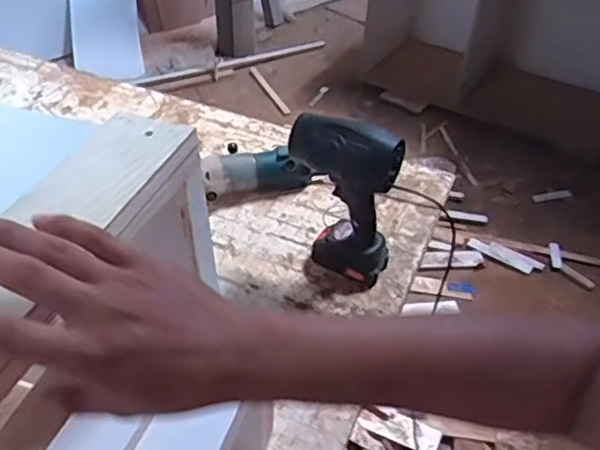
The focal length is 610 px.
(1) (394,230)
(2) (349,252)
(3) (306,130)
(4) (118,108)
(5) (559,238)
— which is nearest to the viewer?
(3) (306,130)

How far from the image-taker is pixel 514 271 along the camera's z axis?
2.103 m

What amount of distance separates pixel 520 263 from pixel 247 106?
136.9 cm

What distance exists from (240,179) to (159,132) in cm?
59.5

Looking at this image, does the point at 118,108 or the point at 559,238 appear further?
the point at 559,238

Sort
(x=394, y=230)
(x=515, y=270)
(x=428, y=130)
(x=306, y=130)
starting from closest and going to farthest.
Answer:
(x=306, y=130)
(x=394, y=230)
(x=515, y=270)
(x=428, y=130)

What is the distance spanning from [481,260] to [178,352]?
1910 millimetres

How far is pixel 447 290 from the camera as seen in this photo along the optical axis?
2.056m

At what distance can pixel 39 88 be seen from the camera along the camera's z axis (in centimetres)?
134.2

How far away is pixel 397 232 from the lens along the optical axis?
1.071m

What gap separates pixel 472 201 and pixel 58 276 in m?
2.197

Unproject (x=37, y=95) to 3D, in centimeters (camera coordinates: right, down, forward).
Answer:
(-56.7, -28.0, 132.5)

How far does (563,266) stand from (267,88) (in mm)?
1516

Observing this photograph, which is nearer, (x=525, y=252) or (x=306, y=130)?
(x=306, y=130)

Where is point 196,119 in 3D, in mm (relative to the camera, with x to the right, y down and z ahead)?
(-220, -224, 1302)

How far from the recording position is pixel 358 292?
96.3cm

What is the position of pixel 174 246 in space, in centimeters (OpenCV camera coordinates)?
(-10.3, 1.7, 50.2)

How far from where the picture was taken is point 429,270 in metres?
2.131

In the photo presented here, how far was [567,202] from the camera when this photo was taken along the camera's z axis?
2372 mm

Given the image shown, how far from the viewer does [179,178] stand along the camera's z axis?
0.486 metres

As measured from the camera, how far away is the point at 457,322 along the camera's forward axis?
1944 mm

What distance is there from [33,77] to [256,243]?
72.2cm

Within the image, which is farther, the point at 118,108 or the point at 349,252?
the point at 118,108
